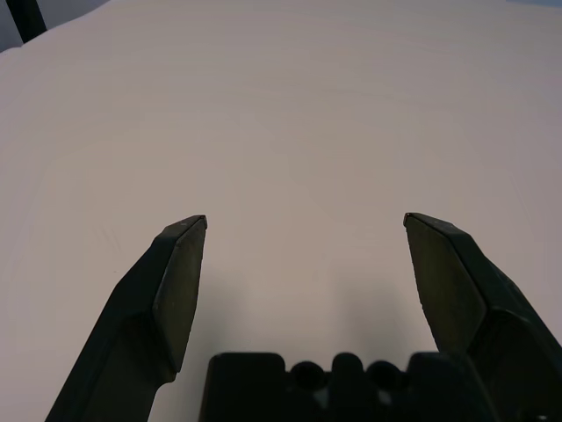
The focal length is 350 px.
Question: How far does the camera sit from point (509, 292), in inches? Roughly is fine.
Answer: Roughly 3 inches.

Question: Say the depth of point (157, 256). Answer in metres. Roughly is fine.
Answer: Roughly 0.09 metres.

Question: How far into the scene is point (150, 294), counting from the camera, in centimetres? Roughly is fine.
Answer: Roughly 8 centimetres.

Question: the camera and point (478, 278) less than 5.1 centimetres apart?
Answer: No.

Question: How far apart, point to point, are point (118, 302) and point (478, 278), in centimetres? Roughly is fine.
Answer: Roughly 8 centimetres.

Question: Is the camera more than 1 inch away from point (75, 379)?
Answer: Yes.

